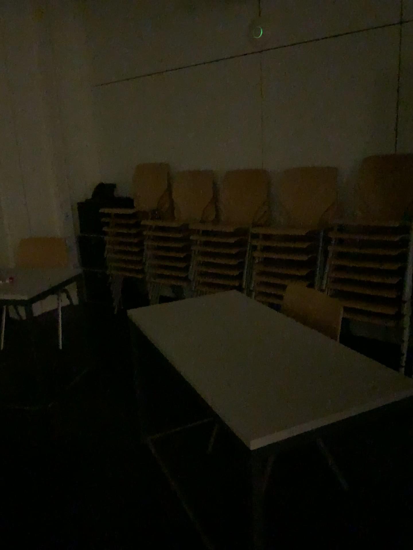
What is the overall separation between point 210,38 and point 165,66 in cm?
52

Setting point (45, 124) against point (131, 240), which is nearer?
point (131, 240)

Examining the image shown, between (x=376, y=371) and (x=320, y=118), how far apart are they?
2.26 m

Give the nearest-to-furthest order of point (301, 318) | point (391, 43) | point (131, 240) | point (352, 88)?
point (301, 318) < point (391, 43) < point (352, 88) < point (131, 240)

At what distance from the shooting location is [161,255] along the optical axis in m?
3.85

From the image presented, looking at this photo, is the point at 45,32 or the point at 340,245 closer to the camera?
the point at 340,245

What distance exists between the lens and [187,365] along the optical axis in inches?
63.7

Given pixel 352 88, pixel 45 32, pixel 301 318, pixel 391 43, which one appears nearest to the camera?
pixel 301 318

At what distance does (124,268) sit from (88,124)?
5.31 feet

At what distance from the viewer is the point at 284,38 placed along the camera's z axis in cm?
328

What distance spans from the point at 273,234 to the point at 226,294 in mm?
932

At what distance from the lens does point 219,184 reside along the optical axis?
384 centimetres

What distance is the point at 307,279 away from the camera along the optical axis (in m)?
3.05

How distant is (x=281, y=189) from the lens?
350cm

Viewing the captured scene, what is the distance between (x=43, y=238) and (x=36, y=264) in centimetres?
48

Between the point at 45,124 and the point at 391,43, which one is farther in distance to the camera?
the point at 45,124

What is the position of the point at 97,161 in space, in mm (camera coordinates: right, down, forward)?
(-1118, -1109, 4734)

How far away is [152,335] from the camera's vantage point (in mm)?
1918

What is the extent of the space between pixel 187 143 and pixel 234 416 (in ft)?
10.4

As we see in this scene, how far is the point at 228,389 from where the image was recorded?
143cm

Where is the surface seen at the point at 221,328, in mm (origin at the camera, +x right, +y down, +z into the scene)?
(66, 248, 1906)

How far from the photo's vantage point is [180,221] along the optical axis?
3.85 metres

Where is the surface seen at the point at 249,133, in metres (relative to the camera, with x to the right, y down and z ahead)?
(0.35, -1.07, 3.62)
